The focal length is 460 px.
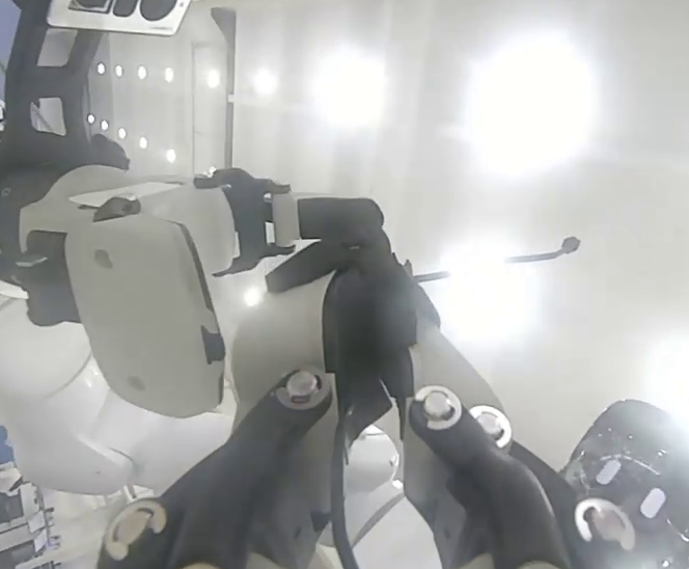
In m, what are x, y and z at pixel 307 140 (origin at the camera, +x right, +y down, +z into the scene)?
(-0.427, -1.833, 6.007)

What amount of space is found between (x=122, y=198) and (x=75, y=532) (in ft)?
20.551

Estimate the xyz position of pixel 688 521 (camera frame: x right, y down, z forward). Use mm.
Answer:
(374, 257, 467)

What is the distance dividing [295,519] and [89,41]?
0.689 ft

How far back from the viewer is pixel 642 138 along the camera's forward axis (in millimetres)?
3452

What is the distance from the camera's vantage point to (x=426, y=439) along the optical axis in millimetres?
87

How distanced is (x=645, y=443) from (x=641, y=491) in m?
0.058

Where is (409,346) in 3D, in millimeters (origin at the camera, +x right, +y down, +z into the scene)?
(17, 15, 112)

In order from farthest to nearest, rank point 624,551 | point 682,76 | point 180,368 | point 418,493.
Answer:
point 682,76, point 180,368, point 418,493, point 624,551

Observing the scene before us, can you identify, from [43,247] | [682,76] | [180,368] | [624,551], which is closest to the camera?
[624,551]

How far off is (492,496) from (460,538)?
0.011m

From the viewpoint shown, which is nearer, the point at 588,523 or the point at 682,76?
the point at 588,523

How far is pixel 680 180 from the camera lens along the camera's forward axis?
10.772 feet

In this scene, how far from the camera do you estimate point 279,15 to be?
6208mm

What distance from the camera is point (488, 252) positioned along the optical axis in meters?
4.418

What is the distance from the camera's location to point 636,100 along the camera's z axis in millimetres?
3477

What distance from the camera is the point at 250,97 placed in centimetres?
664.3

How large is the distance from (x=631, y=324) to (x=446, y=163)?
2.310 meters

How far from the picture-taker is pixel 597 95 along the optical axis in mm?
3683

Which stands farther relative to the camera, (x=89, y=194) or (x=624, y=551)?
(x=89, y=194)

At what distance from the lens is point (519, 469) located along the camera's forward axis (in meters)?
0.079

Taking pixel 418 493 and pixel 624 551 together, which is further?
pixel 418 493

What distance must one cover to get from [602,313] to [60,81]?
4.224 m
